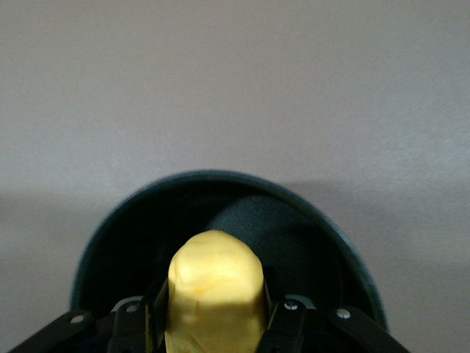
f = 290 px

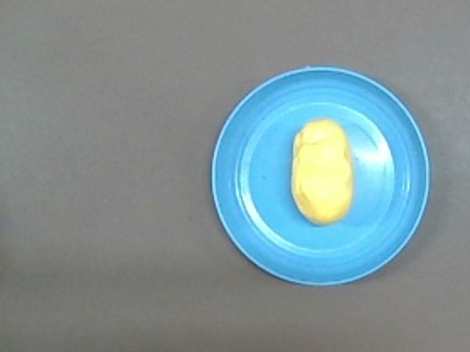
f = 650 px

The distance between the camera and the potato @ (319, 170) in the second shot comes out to 56 centimeters.
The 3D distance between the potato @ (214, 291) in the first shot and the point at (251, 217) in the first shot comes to 10 centimeters.
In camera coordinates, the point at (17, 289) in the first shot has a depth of 27 centimeters.
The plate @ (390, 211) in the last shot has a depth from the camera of 58 centimeters.
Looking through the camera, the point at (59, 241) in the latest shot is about 66 centimeters away.
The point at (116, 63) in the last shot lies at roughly 65 centimeters from the camera.
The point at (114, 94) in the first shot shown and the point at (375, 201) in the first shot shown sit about 24 centimeters from each other.
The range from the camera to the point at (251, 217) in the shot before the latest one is 22 centimeters.
